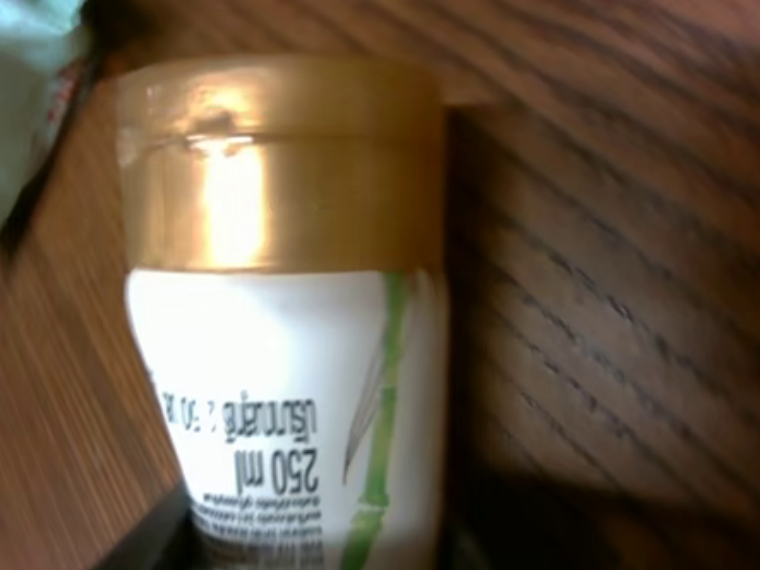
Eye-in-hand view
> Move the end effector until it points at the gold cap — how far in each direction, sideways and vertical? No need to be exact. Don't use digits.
left by zero centimetres; up by six centimetres
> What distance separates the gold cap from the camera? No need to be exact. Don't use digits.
seven centimetres
